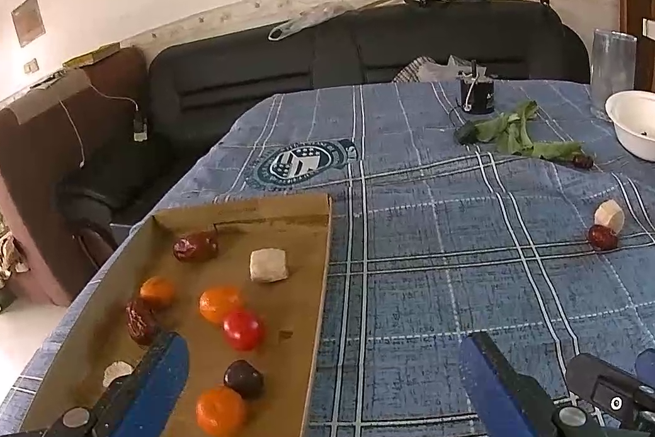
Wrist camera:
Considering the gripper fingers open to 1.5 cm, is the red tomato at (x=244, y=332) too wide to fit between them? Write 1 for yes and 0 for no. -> 1
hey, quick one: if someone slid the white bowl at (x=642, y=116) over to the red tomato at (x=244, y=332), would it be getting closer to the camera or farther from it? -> closer
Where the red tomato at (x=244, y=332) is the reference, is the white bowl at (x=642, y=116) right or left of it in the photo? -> right
